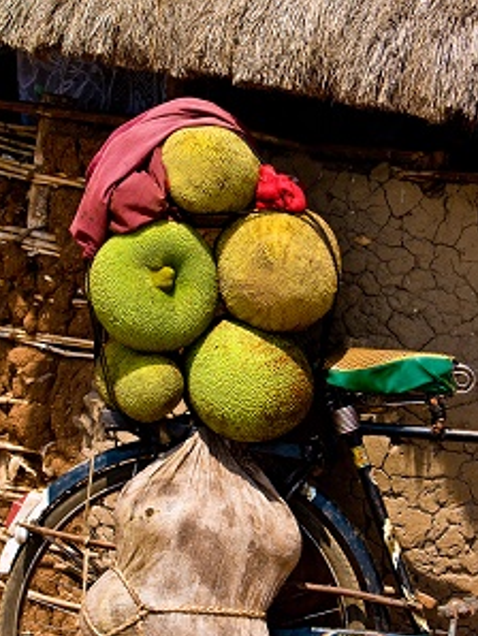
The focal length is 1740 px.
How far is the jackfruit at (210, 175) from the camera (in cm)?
471.9
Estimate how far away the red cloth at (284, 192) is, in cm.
483.8
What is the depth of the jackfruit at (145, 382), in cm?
482.4
